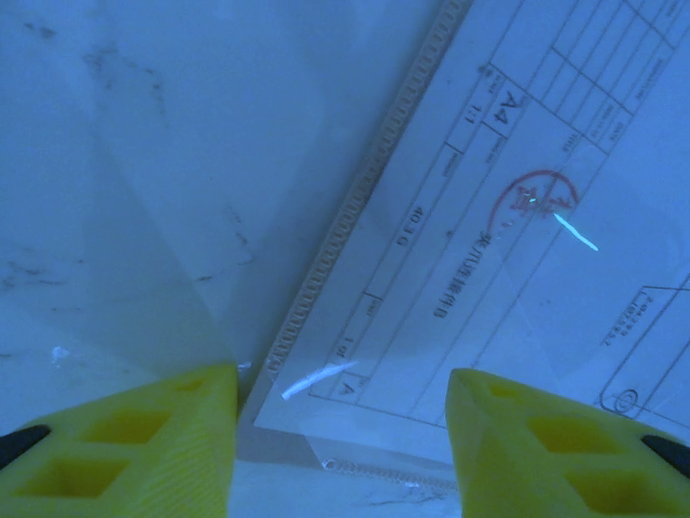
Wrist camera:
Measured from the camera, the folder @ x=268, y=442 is 0.100 meters away.
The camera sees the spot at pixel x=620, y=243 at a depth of 0.106 meters.
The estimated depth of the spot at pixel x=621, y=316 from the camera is 0.116 meters.
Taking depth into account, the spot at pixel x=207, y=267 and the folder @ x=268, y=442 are 0.047 meters apart.
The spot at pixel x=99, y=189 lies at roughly 0.072 meters from the camera.
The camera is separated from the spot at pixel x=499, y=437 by 0.066 meters.
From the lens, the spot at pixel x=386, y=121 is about 0.081 meters away.
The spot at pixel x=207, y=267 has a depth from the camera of 0.082 meters.
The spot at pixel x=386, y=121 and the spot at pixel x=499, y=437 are 0.058 meters apart.
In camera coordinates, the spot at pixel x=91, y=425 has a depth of 0.066 meters.
